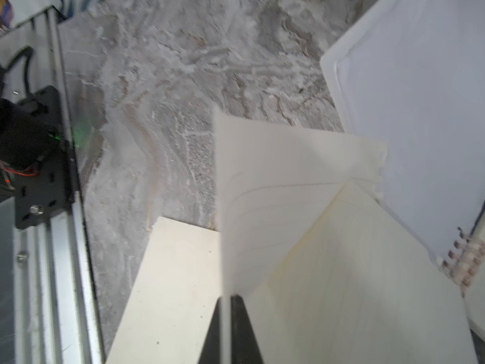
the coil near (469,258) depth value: 204 mm.
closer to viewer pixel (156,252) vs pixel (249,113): Pixel (156,252).
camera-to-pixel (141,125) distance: 305 mm.
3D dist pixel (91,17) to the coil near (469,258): 584 mm.
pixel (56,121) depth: 318 mm.
